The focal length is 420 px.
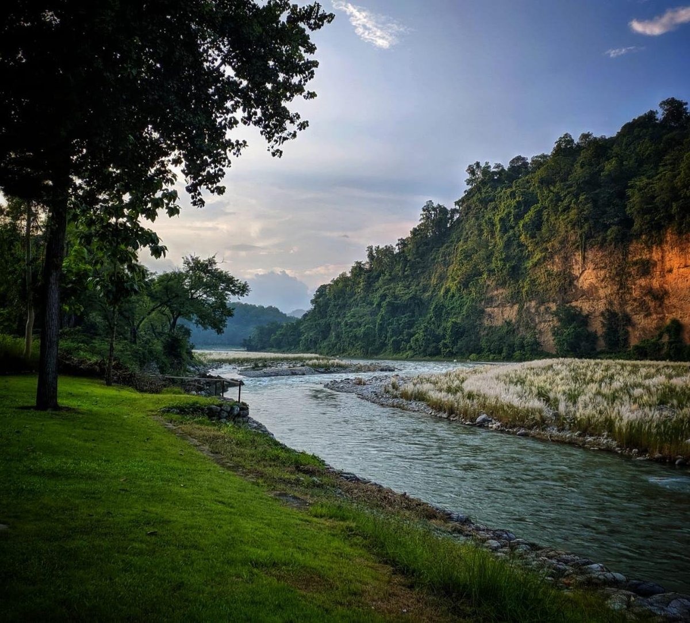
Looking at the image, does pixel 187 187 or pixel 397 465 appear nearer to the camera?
pixel 187 187

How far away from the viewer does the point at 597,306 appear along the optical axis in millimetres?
78062

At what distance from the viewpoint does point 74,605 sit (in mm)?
3549

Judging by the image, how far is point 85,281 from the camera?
16734mm

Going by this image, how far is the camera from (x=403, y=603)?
468 cm

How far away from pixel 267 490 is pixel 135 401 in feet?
39.4

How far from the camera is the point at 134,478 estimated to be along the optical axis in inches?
295

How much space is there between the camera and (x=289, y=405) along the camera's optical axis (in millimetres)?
29172

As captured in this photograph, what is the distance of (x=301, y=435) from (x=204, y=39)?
15.5 metres

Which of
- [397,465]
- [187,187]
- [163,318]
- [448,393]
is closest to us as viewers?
[187,187]

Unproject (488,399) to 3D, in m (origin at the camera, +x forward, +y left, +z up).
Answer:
(23.66, -8.11, -4.97)

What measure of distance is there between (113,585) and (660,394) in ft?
69.7

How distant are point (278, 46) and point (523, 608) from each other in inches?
445

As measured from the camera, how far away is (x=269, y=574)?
475 centimetres

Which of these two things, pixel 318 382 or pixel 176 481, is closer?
pixel 176 481

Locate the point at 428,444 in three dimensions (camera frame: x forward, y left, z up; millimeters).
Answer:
(17594, -3515, -5581)

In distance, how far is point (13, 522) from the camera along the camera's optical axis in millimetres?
5012

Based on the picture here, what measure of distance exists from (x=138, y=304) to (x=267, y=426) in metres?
24.8

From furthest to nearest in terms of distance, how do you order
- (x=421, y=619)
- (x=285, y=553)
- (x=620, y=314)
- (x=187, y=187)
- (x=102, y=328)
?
(x=620, y=314), (x=102, y=328), (x=187, y=187), (x=285, y=553), (x=421, y=619)

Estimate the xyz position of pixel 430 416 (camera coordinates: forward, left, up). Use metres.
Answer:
(24.72, -5.04, -6.21)

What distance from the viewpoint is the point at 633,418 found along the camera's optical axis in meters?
16.6

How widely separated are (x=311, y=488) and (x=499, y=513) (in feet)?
15.3

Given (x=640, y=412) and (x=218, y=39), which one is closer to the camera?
(x=218, y=39)
